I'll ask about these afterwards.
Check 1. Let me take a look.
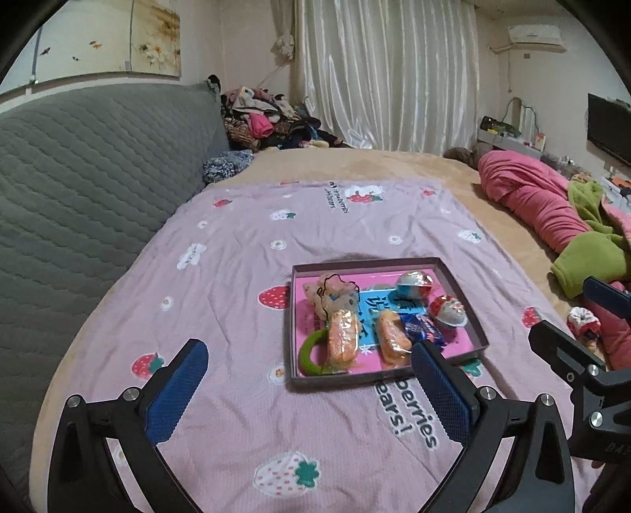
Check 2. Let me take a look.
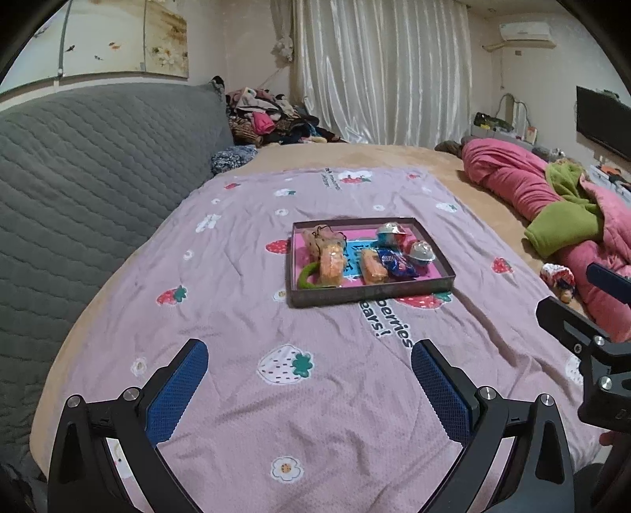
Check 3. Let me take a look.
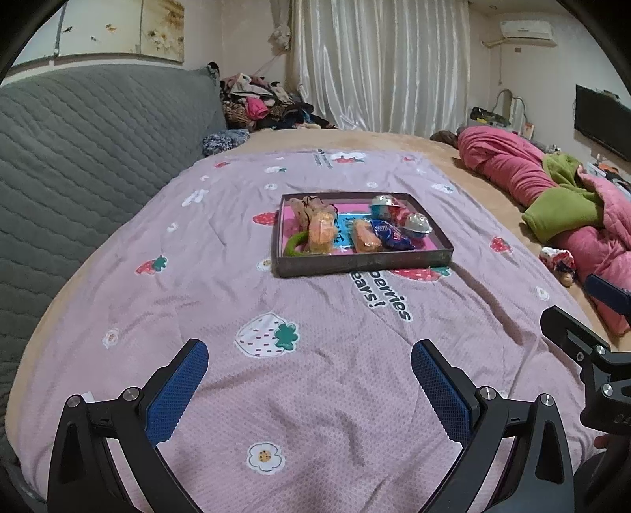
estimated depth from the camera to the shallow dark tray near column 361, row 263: 37 cm
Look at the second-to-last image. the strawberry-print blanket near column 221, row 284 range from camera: 44 cm
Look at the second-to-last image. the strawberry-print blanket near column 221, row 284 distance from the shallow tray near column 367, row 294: 27 cm
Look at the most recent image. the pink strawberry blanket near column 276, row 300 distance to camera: 33 cm
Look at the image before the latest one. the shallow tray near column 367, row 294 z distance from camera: 40 cm
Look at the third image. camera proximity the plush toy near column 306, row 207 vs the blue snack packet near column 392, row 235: The blue snack packet
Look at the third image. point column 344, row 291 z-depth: 35 cm
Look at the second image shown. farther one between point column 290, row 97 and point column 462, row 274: Point column 290, row 97
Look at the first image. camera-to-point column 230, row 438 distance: 23 cm
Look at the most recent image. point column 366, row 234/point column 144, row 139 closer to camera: Point column 366, row 234
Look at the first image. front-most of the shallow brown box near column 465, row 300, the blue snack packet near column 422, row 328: The blue snack packet
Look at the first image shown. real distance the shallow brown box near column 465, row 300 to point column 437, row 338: 11 cm
